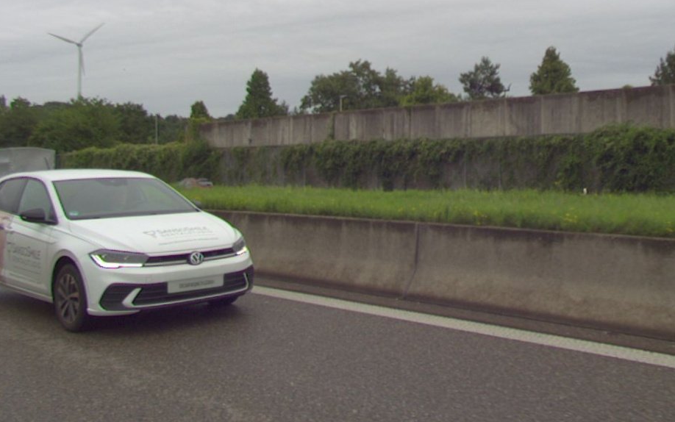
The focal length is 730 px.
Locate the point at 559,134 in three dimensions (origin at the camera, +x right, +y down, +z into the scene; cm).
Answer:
(1223, -406, 3921)

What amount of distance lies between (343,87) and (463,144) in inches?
1365

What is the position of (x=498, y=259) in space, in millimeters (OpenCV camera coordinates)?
(1632, 481, 7285)

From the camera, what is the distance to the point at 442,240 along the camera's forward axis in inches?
309

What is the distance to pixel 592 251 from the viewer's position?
6.50m

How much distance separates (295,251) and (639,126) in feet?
102

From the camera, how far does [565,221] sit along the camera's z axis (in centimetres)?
690

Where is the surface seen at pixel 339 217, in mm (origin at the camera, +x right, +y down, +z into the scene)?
(41, 82, 9209)

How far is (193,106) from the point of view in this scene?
7338 cm

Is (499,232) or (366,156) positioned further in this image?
(366,156)

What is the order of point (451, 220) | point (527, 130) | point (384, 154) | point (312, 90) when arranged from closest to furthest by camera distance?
1. point (451, 220)
2. point (527, 130)
3. point (384, 154)
4. point (312, 90)

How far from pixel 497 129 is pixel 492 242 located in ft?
119

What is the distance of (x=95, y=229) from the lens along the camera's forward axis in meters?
9.47

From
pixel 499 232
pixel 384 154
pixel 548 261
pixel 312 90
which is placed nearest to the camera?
pixel 548 261

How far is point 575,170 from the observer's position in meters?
37.6

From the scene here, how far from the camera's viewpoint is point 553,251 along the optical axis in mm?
6810

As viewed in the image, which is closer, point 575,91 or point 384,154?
point 575,91

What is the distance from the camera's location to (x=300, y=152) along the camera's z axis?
178ft

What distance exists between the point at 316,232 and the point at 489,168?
113ft

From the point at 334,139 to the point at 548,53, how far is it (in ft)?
55.8

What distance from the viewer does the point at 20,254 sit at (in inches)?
348

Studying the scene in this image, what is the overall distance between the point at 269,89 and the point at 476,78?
60.6 feet

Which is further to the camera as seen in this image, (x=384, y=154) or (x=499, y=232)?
(x=384, y=154)
